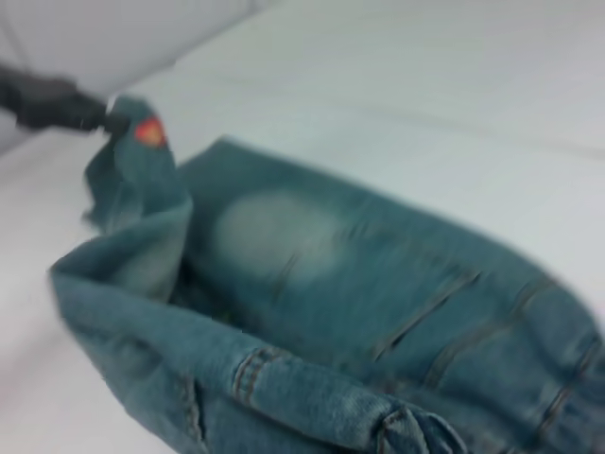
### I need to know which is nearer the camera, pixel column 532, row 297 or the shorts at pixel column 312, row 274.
Pixel column 532, row 297 is closer to the camera.

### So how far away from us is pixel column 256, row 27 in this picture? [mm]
Approximately 1012 millimeters.

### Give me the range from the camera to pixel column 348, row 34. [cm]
It's 86.1 centimeters away.

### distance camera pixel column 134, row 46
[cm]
Maybe 90.0 centimeters.

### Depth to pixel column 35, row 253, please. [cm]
Estimated at 59.3 centimeters.

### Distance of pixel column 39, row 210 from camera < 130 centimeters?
yes

